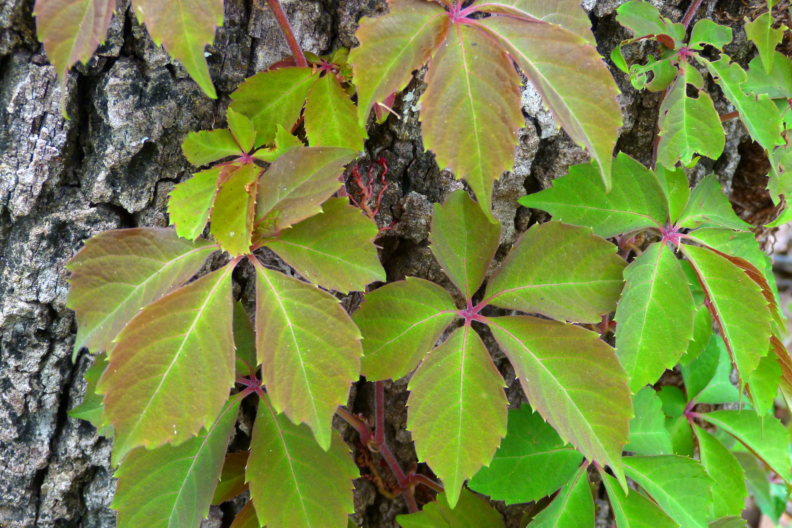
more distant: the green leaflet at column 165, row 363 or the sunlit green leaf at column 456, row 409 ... sunlit green leaf
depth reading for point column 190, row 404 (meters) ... 0.21
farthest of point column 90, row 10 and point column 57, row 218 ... point column 57, row 218
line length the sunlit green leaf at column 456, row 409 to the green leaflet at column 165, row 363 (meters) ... 0.11
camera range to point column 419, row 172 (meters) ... 0.30
